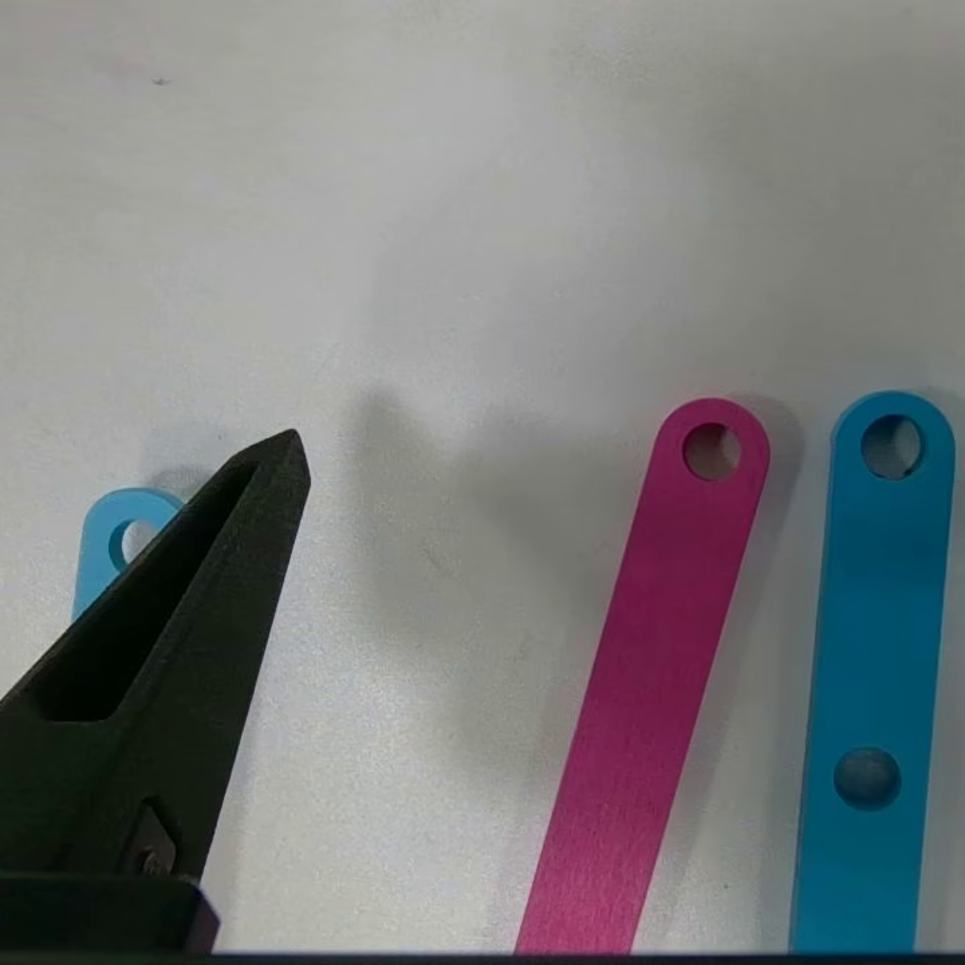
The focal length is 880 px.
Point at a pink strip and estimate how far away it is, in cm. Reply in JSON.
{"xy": [649, 684], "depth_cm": 13.7}
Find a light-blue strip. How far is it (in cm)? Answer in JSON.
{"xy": [875, 670], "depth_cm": 13.2}
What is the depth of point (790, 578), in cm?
14.0
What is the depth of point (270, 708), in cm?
15.2
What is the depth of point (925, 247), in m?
0.137
